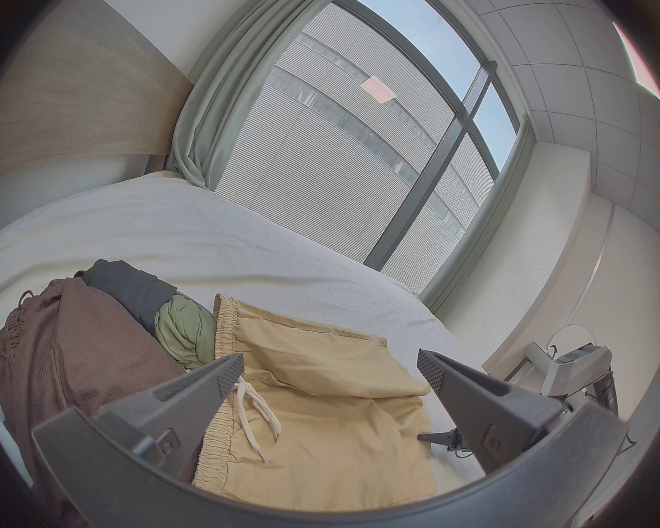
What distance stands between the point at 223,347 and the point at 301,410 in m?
0.146

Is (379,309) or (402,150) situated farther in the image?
(402,150)

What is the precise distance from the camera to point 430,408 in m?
0.367

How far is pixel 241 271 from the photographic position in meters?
0.450

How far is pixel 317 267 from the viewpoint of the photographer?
80.5 centimetres

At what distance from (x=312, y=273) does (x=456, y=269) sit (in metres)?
1.676

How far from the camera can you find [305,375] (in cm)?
23.6

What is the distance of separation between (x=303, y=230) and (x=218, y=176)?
0.652m

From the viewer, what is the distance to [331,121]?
0.995 meters

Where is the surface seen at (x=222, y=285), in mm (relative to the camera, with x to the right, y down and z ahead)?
(-233, 47, 369)

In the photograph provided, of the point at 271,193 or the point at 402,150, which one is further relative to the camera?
the point at 402,150

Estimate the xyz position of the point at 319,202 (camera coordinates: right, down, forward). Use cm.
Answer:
(-7.2, -42.4, 124.3)

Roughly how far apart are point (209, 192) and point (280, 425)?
1044mm

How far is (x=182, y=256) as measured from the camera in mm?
352

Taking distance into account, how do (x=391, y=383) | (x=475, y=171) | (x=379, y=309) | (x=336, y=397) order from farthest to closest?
1. (x=475, y=171)
2. (x=379, y=309)
3. (x=391, y=383)
4. (x=336, y=397)

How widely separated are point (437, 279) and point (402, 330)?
50.24 inches

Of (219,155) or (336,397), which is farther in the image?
(219,155)

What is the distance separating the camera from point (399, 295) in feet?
3.914

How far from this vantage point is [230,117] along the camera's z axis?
701mm

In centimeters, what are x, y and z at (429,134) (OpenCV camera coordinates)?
(82.1, -106.1, 122.5)

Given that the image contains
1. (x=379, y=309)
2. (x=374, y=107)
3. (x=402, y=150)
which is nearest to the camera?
(x=379, y=309)

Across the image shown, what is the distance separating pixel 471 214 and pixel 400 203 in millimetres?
898

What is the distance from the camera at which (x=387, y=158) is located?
123.4 centimetres
